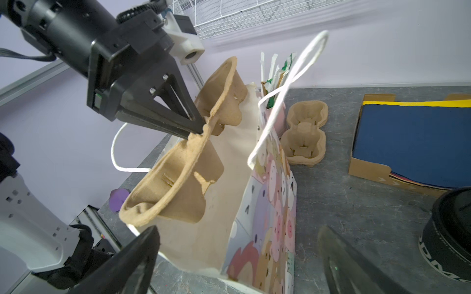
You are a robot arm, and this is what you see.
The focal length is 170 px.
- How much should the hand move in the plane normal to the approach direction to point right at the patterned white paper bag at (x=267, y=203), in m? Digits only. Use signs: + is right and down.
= [0.036, 0.058]
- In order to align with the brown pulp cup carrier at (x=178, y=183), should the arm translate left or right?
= left
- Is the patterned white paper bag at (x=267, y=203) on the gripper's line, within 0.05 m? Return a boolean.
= False
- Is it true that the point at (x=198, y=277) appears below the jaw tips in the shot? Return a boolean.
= True
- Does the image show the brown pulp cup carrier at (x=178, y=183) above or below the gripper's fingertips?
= Above
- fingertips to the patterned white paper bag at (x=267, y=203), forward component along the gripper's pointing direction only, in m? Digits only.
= 0.078
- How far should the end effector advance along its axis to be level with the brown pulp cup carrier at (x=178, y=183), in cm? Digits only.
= 4.1
